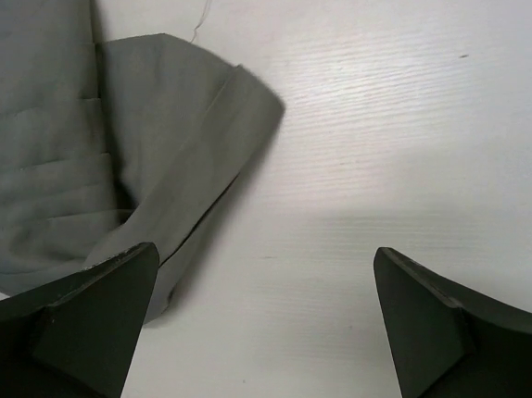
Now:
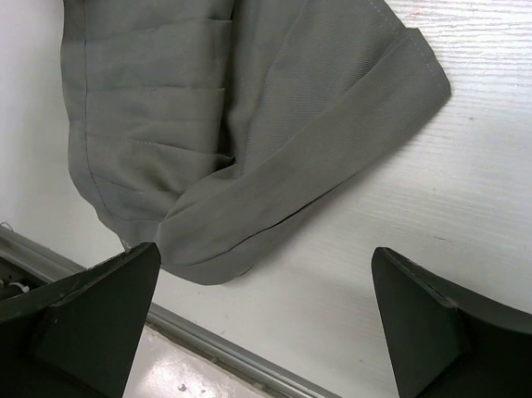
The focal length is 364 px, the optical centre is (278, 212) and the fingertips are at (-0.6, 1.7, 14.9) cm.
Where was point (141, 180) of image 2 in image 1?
[40, 259]
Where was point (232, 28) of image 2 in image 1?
[102, 104]
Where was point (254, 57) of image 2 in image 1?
[129, 123]
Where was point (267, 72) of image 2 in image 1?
[139, 130]
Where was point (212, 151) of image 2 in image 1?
[111, 208]
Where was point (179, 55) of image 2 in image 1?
[55, 132]
